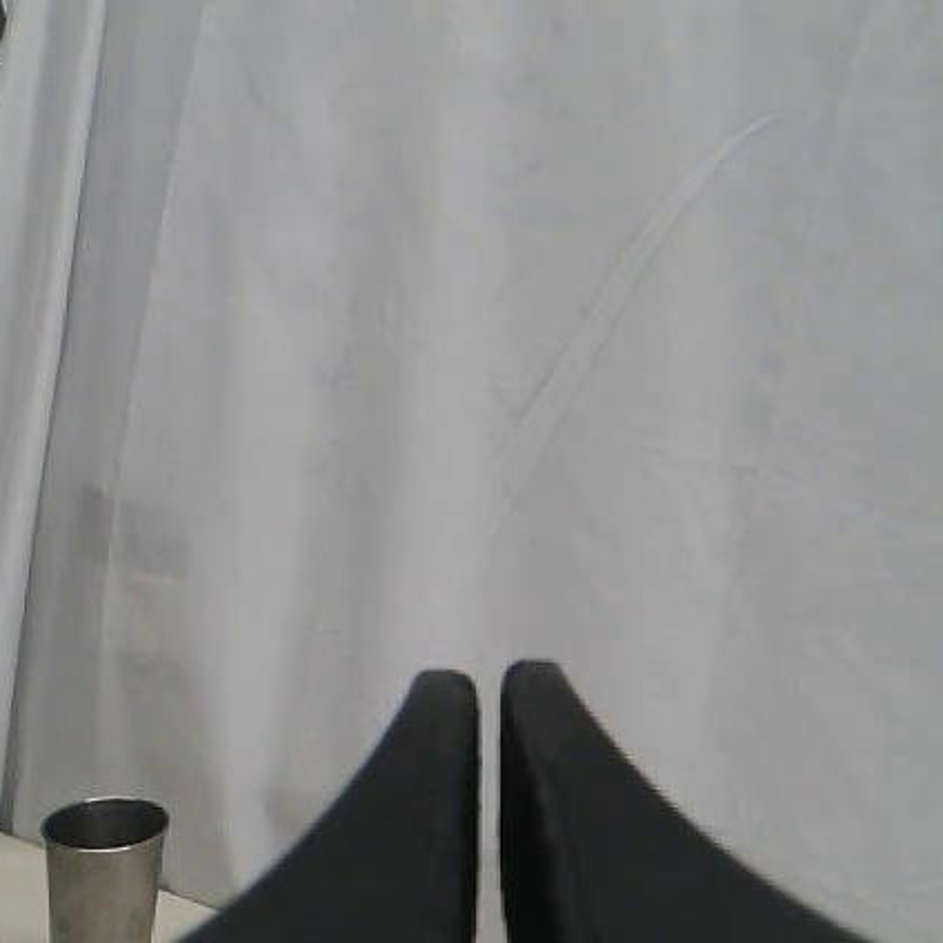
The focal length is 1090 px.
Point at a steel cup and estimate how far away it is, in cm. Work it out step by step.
Location: (103, 892)
Endpoints: (49, 903), (155, 898)
Size in the image = sqrt((155 - 49)^2 + (903 - 898)^2) = 106 px
True size: about 7.3 cm
Depth = focal length * true size / size in the image = 1090 * 7.3 / 106 = 75.1 cm
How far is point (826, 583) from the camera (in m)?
0.73
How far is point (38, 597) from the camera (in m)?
1.03
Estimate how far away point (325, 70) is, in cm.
86.7
